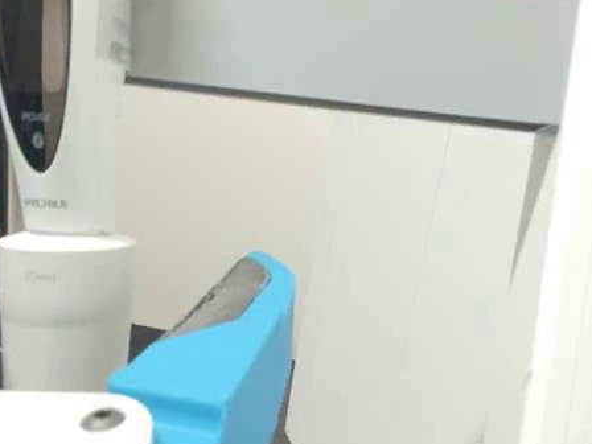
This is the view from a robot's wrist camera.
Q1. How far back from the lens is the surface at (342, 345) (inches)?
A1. 15.9 in

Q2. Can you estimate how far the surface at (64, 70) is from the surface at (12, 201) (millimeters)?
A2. 1044 mm

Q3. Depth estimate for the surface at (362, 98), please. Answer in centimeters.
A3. 17.0 cm

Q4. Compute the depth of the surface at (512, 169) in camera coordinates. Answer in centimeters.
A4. 25.2 cm

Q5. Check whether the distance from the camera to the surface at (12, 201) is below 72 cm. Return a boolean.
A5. false

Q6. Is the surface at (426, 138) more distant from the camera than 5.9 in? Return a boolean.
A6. true

